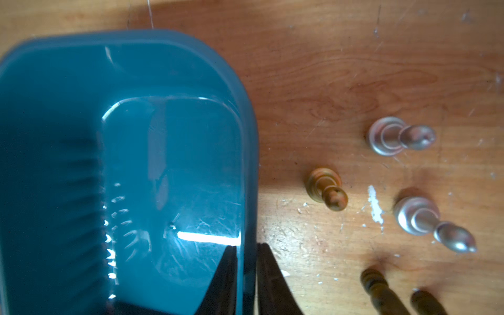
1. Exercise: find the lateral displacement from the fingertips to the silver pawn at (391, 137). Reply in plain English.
The side offset from the fingertips to the silver pawn at (391, 137) works out to 9.1cm to the right.
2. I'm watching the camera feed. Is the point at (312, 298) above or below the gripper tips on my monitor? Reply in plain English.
The point at (312, 298) appears below the gripper tips in the 2D image.
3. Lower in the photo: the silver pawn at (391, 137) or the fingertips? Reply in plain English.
The fingertips are lower in the photo.
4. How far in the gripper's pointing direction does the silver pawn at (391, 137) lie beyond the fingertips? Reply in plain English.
Counting only the direction the gripper points, the silver pawn at (391, 137) is ahead of the jaw tips by 4.2cm.
